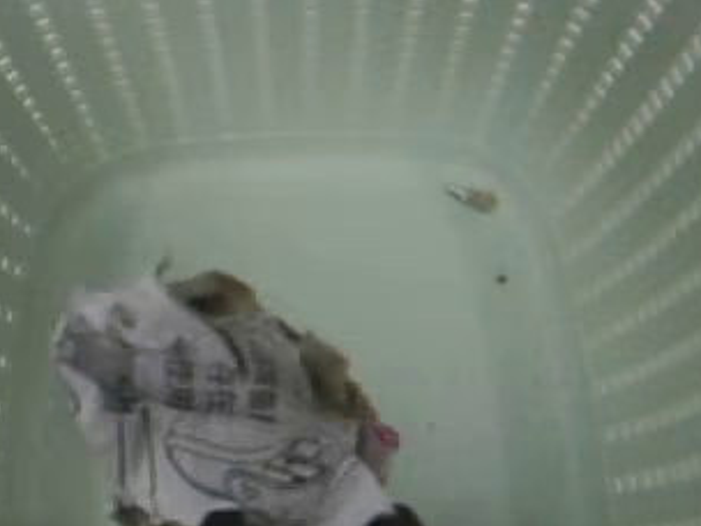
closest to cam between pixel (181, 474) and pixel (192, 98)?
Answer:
Pretty sure it's pixel (181, 474).
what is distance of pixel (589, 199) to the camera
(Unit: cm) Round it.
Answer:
25 centimeters or so.
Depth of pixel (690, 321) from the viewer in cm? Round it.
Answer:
About 21 centimeters.
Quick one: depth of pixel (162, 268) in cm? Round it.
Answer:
26 centimeters or so.
